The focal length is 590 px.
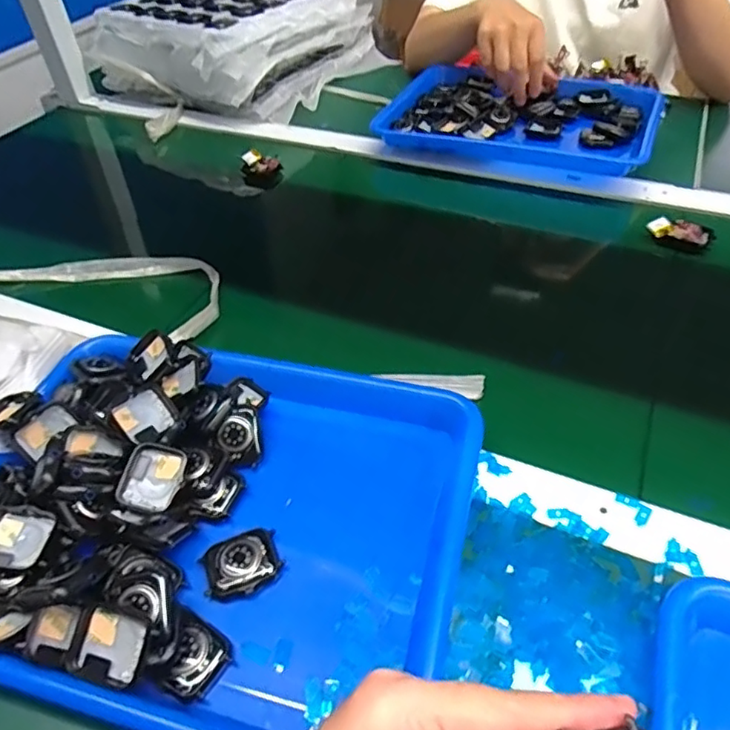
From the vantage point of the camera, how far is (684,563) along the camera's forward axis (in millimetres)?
358

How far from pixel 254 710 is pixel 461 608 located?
0.418ft

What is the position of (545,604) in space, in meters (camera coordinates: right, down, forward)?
(0.106, 0.141, 0.345)

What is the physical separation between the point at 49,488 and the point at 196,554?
0.328ft

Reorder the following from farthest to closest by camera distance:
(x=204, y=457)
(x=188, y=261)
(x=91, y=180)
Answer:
(x=91, y=180)
(x=188, y=261)
(x=204, y=457)

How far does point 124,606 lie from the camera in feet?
1.059

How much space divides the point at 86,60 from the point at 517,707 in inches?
40.14

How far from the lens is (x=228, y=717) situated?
31.2cm

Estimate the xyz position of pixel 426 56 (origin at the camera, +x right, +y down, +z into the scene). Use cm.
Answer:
(9.2, -45.9, 87.2)

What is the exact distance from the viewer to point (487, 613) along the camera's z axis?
34.4 cm

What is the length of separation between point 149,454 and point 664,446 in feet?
1.390

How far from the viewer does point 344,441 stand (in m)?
0.435

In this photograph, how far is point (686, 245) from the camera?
58.6 cm

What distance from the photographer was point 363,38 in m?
0.949

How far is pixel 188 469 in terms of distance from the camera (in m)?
0.387

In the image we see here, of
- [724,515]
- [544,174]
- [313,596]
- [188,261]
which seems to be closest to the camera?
[313,596]

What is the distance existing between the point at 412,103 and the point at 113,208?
541mm

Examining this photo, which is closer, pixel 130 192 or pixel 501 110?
pixel 501 110

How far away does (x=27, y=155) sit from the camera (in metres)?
0.869

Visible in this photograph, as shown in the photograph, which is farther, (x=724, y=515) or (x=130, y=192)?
(x=130, y=192)

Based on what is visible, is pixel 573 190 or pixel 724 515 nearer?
pixel 724 515

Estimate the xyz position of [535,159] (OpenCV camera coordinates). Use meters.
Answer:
(0.196, -0.236, 0.676)

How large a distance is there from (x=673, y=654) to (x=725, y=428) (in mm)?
251
